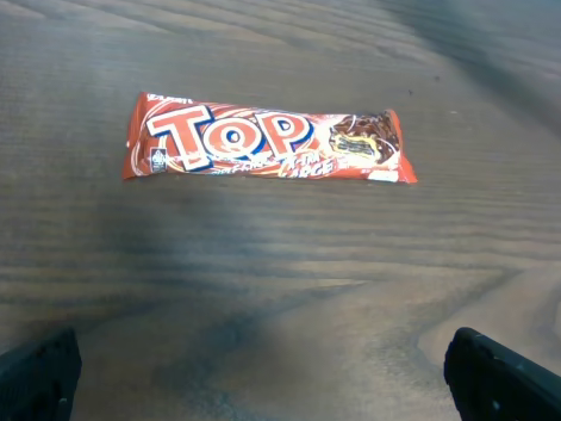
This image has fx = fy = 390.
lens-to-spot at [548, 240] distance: 0.28m
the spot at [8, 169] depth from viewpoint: 0.18m
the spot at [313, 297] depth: 0.20m
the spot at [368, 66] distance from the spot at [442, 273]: 0.17m
